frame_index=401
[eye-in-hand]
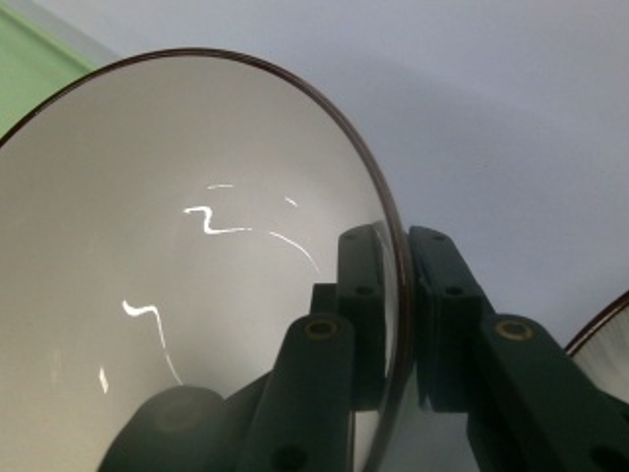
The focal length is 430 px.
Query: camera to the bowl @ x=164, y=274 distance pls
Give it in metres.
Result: The bowl @ x=164, y=274 lies at roughly 0.154 metres from the camera.
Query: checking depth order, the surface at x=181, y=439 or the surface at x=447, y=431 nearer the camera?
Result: Between the surface at x=181, y=439 and the surface at x=447, y=431, the one more in the foreground is the surface at x=181, y=439.
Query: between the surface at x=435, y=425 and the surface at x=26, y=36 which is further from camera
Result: Measured from the camera, the farther of the surface at x=435, y=425 and the surface at x=26, y=36 is the surface at x=26, y=36.
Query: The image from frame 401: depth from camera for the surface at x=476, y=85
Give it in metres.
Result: Relative to the camera, the surface at x=476, y=85 sits at a depth of 0.143 metres.
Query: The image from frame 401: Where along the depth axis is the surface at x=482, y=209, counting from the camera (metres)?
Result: In camera coordinates, the surface at x=482, y=209 has a depth of 0.132 metres.
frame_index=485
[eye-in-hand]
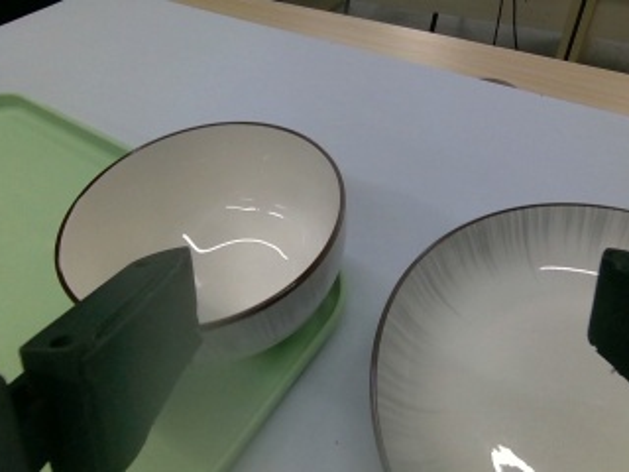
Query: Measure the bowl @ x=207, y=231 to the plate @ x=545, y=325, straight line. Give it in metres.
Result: The bowl @ x=207, y=231 and the plate @ x=545, y=325 are 0.175 metres apart.
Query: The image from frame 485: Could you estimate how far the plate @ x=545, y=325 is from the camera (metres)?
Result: The plate @ x=545, y=325 lies at roughly 0.185 metres from the camera.
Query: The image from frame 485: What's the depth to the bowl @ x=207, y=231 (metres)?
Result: The picture puts the bowl @ x=207, y=231 at a depth of 0.235 metres.
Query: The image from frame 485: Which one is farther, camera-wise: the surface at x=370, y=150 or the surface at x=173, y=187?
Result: Ranking the surface at x=370, y=150 and the surface at x=173, y=187 by depth, the farther comes out as the surface at x=370, y=150.
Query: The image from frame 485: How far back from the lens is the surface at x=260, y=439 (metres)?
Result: The estimated depth of the surface at x=260, y=439 from the camera is 0.177 metres.
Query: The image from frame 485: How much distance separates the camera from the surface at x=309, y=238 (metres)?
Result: The surface at x=309, y=238 lies at roughly 0.224 metres from the camera.
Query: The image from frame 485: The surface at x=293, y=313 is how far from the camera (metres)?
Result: The picture puts the surface at x=293, y=313 at a depth of 0.158 metres.
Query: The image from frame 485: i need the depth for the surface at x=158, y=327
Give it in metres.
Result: The surface at x=158, y=327 appears at a camera distance of 0.075 metres.
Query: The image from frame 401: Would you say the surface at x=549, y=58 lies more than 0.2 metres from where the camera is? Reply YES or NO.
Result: NO
